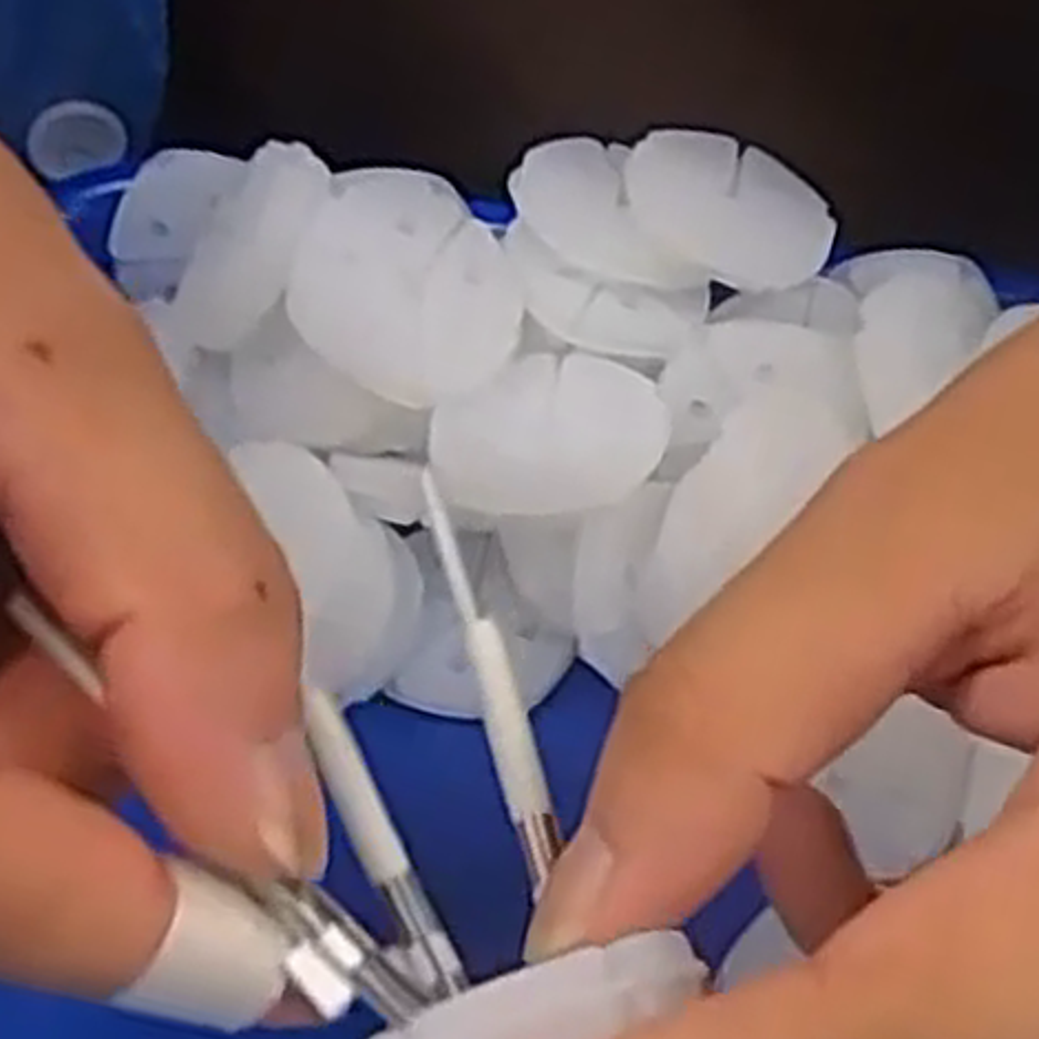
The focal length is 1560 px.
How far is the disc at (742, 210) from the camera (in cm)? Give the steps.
Opposite edges: (635, 145), (819, 271)
Physical size ≈ 3.9 cm
Apparent size = √((819 − 635)² + (271 − 145)²) = 223 px
Distance from the camera = focal length × physical size ÷ apparent size = 1560 × 3.9 ÷ 223 = 27.3 cm
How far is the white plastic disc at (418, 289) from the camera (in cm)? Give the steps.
Opposite edges: (403, 169), (403, 406)
Physical size ≈ 4.0 cm
Apparent size = 406 − 169 = 237 px
Distance from the camera = focal length × physical size ÷ apparent size = 1560 × 4.0 ÷ 237 = 26.3 cm
